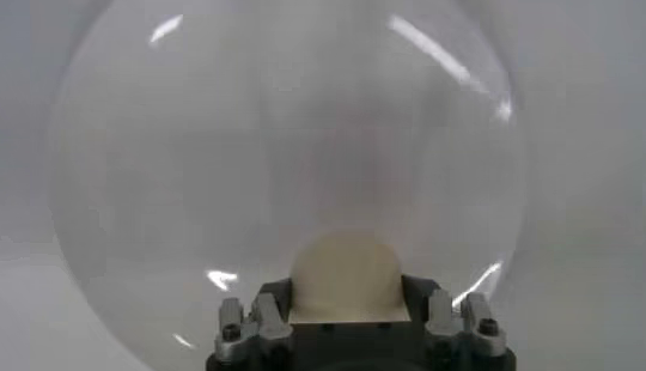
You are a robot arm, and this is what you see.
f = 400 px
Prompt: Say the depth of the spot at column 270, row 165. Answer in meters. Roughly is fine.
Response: Maybe 0.28 m.

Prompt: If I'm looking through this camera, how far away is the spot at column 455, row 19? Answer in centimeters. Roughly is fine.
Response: 27 cm or so.

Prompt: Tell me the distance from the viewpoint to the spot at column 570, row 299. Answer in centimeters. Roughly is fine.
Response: Approximately 30 cm.

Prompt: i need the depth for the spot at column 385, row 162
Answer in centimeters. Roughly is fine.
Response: Roughly 29 cm.

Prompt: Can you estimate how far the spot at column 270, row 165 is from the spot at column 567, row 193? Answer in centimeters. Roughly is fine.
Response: I get 23 cm.

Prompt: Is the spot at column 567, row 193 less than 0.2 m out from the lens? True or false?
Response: false

